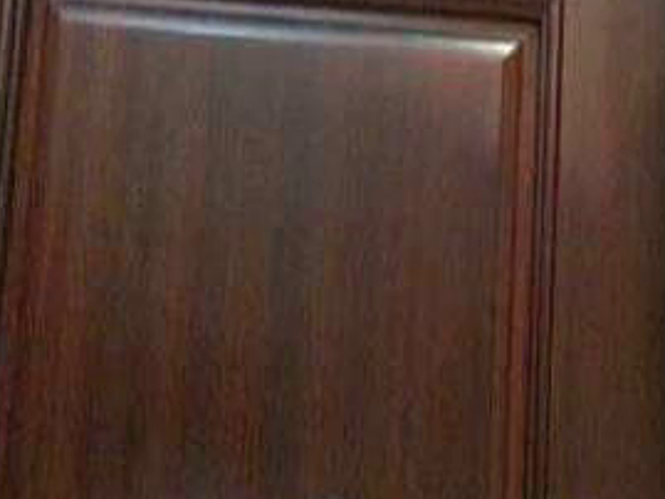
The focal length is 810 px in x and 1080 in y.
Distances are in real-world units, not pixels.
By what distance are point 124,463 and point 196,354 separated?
3.12 inches

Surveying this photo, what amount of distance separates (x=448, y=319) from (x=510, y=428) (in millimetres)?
79

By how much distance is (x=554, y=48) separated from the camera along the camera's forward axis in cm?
62.4

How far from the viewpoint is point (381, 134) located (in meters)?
0.64

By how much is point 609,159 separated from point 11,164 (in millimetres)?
464

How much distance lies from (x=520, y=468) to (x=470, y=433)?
0.04m

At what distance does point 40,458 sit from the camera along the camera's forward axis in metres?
0.65

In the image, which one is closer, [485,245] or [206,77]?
[485,245]

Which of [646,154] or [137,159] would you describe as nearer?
[646,154]

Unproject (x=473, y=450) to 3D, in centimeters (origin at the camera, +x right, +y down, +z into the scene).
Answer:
(11.0, 11.5, 60.4)

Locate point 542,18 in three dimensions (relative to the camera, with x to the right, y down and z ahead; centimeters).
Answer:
(17.1, -14.1, 62.9)

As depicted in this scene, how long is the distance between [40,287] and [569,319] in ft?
1.33

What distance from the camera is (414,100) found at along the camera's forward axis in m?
0.64

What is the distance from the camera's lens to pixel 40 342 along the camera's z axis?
0.66 metres

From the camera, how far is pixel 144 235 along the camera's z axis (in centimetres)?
65.6

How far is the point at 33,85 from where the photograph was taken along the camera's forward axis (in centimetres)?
68.0

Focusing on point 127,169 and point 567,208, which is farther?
point 127,169

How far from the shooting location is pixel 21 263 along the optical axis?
0.67 m

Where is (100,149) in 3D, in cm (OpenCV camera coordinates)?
(-17.3, -5.9, 66.8)

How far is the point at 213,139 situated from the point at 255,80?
1.88 inches

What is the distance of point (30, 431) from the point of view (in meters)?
0.65
